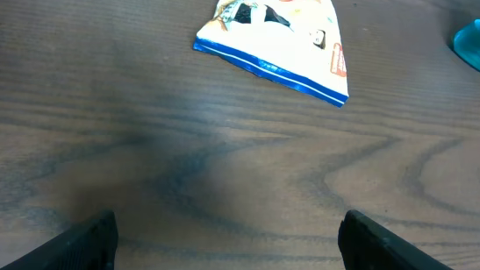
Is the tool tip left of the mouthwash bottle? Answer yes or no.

yes

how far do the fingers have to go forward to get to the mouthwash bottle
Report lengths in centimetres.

That'd be 25.6 cm.

